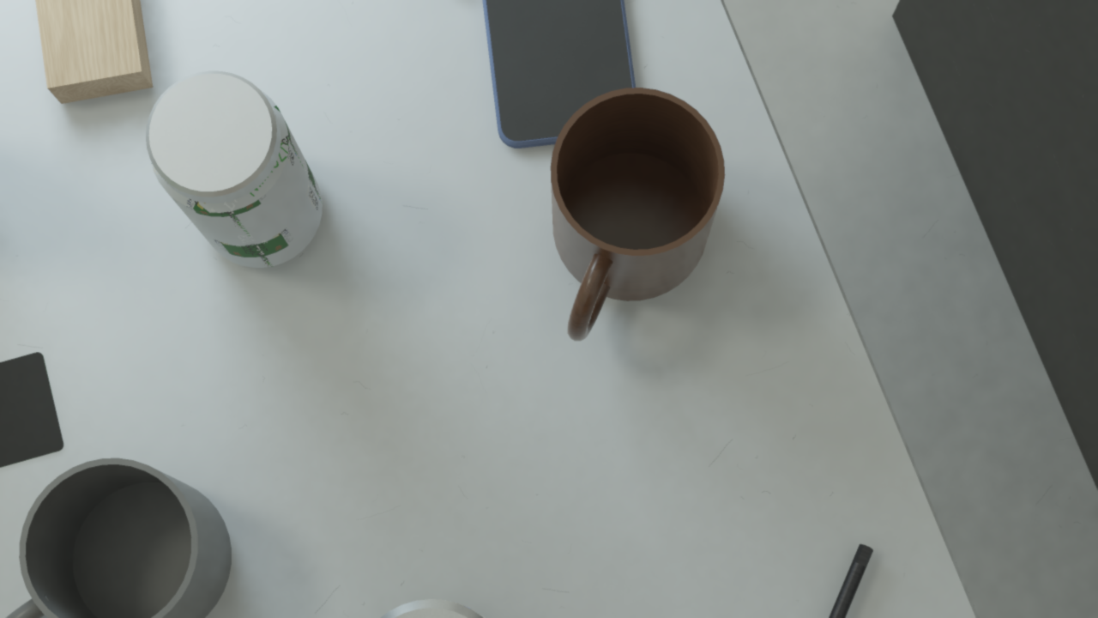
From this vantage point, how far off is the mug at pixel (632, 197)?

0.936 m

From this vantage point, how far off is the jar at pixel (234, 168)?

0.801 m

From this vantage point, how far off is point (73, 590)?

0.889 m

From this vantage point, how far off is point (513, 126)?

0.941 m

